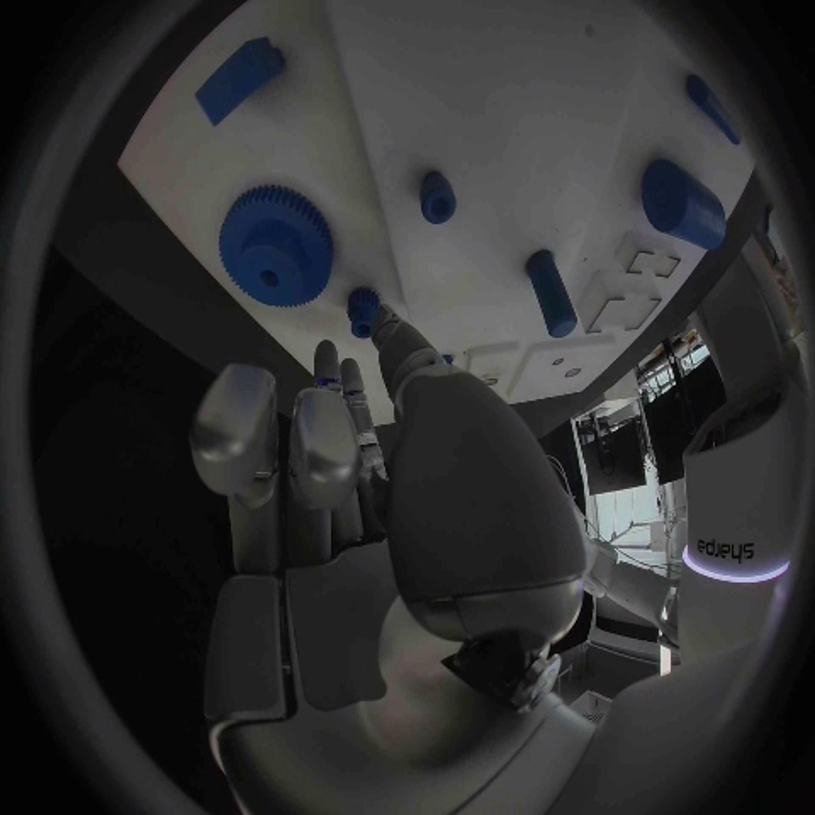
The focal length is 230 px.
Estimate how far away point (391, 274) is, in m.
0.130
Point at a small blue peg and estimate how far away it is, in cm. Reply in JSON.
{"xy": [362, 309], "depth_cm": 13.4}
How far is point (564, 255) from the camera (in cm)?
10.1
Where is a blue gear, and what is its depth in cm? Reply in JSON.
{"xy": [272, 247], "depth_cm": 8.3}
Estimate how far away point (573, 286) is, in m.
0.135
